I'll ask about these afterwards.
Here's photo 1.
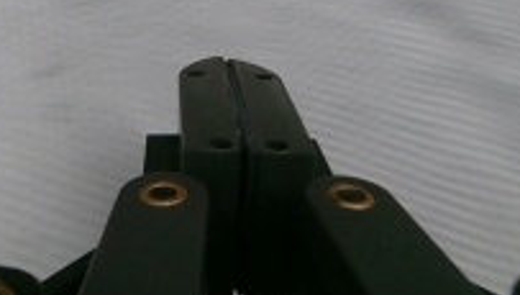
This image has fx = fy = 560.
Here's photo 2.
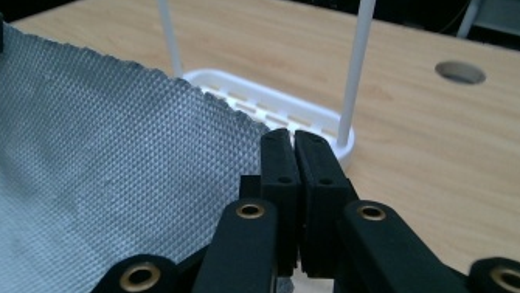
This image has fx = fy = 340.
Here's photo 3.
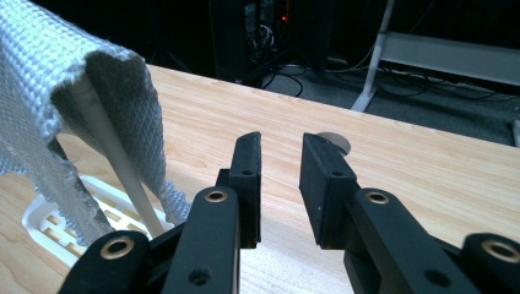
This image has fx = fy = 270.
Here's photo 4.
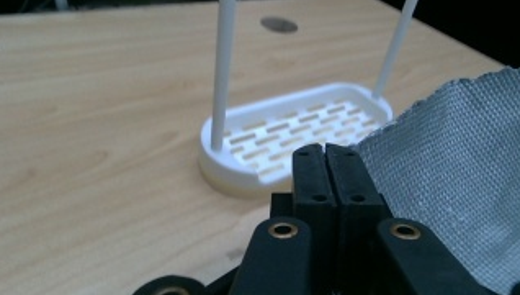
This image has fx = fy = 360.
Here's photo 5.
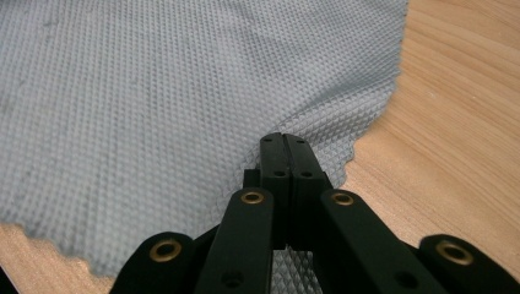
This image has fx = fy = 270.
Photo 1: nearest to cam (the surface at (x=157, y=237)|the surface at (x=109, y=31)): surface at (x=157, y=237)
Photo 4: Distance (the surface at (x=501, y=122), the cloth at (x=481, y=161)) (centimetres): 2.4
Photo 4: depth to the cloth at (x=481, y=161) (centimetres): 18.5
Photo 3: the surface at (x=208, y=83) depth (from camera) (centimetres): 44.5
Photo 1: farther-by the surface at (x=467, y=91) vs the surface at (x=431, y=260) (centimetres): 10.1
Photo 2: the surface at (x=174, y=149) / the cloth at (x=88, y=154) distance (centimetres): 6.0
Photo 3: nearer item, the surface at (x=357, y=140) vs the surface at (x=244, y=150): surface at (x=244, y=150)
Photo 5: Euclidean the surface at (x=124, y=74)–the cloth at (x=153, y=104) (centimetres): 2.8
